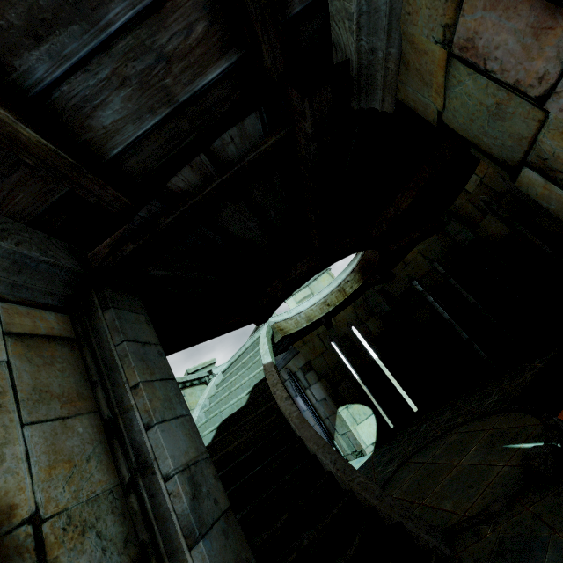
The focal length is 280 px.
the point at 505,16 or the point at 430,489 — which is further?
the point at 430,489

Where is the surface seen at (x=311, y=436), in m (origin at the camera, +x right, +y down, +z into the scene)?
(0.51, 2.62, 4.74)

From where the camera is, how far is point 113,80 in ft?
5.85

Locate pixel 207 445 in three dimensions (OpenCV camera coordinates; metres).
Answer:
(-1.45, 3.20, 5.48)

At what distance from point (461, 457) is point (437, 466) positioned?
506 mm

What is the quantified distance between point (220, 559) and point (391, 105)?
3677 millimetres

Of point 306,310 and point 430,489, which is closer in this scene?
point 430,489

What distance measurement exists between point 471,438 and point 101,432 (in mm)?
6413

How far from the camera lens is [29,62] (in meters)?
1.53

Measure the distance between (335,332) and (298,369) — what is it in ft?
6.50

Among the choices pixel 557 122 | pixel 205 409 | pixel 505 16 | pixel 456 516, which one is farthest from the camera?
pixel 205 409

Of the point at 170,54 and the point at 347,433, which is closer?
the point at 170,54

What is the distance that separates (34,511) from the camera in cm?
132

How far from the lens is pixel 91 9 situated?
1503 mm

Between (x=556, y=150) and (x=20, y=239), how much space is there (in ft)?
11.6

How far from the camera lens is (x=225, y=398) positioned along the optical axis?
22.3 ft

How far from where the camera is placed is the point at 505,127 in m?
1.79

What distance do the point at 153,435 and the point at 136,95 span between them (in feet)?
7.73

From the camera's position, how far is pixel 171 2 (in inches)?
64.9

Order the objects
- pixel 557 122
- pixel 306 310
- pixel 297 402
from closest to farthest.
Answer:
pixel 557 122, pixel 306 310, pixel 297 402

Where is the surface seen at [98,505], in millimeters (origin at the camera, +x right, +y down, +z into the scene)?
(-1015, 1245, 1565)

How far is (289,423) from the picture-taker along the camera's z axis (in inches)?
201

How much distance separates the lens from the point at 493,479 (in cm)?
395
